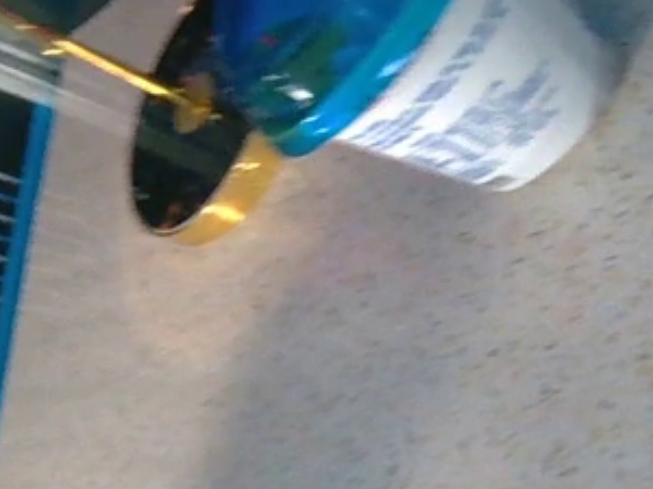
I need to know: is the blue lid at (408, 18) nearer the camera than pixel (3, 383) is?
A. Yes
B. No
A

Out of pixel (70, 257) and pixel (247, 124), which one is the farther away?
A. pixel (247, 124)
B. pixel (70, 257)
B

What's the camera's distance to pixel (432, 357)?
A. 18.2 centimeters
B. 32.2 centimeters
B

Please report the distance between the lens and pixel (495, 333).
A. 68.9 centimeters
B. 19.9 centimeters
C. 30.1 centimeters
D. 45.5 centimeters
C

